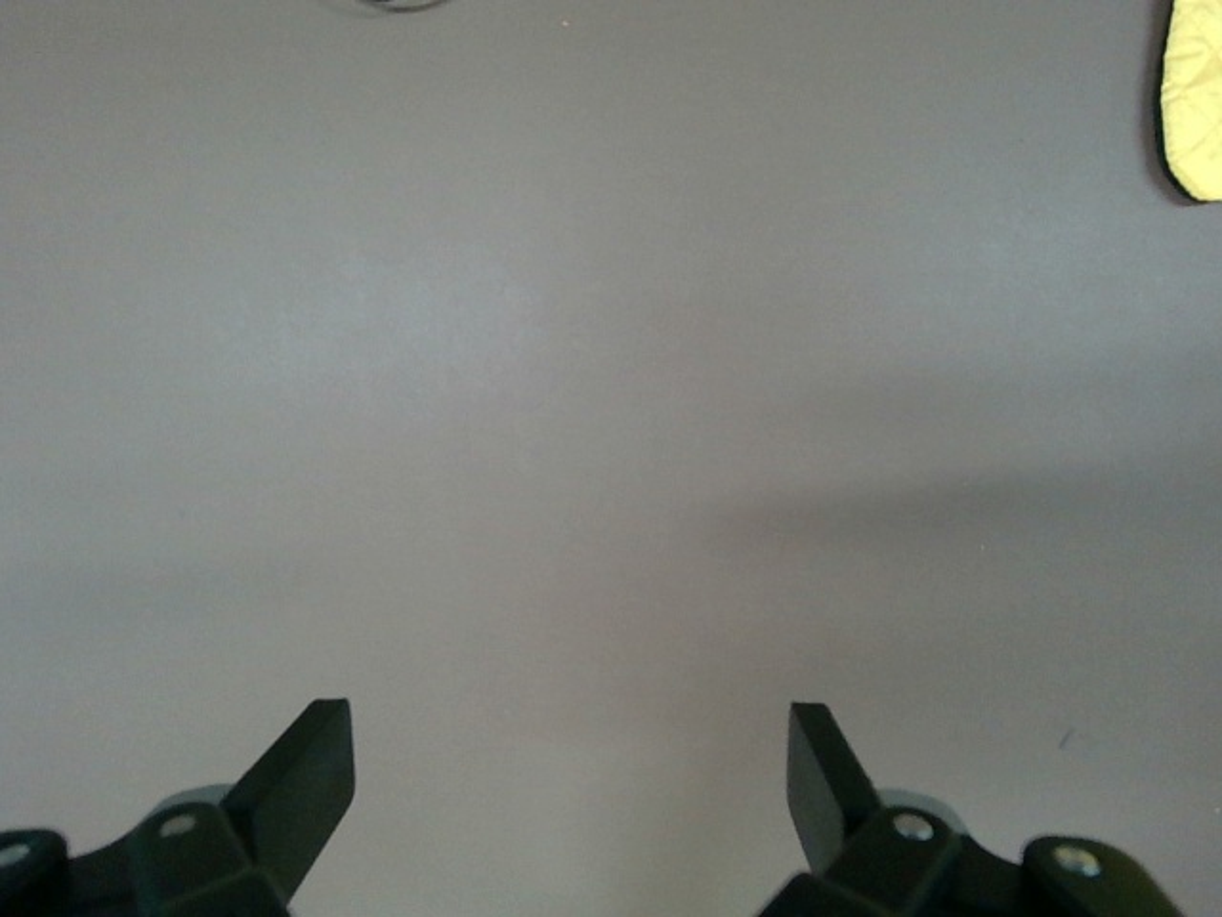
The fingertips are 424 millimeters off the table.
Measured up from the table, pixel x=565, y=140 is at 0 millimeters.
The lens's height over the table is 576 millimeters.
